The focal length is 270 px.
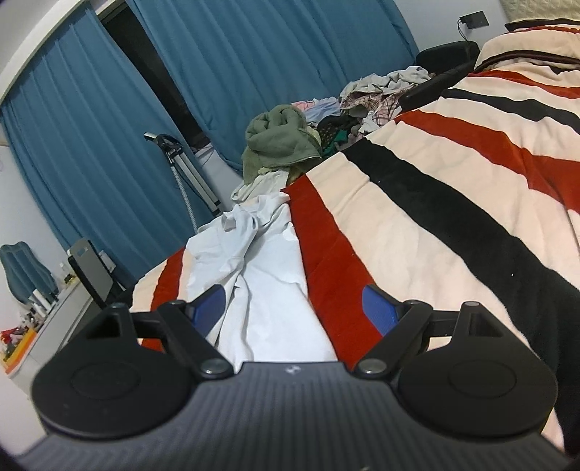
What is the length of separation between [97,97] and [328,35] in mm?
1621

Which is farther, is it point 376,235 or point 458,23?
point 458,23

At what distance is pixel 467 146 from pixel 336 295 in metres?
0.408

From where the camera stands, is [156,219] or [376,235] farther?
[156,219]

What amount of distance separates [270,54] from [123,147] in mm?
1148

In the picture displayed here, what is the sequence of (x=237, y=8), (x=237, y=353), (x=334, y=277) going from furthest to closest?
(x=237, y=8), (x=334, y=277), (x=237, y=353)

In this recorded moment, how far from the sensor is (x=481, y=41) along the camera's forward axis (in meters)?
0.984

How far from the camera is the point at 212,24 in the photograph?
1309mm

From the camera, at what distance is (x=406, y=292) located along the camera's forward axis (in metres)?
0.303

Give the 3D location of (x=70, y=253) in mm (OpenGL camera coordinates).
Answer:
(-1187, -140, -1046)

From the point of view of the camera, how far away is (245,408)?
0.143 feet

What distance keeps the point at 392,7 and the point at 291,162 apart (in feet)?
4.988

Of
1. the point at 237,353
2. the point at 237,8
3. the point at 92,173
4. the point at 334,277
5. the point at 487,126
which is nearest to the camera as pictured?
the point at 237,353

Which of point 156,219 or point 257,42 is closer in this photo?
point 257,42

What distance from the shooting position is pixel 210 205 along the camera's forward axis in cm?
149.9

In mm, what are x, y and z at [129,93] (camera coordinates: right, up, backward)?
(-1095, 880, -1372)

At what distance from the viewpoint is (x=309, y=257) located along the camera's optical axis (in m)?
0.450

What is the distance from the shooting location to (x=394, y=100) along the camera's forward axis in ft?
3.929

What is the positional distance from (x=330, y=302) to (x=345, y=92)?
1452mm

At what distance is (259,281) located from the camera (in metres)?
0.437

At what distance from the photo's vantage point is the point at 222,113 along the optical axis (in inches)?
61.38

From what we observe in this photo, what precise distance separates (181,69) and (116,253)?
1.388m

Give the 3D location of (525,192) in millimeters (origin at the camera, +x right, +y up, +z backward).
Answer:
(349, 52, -296)
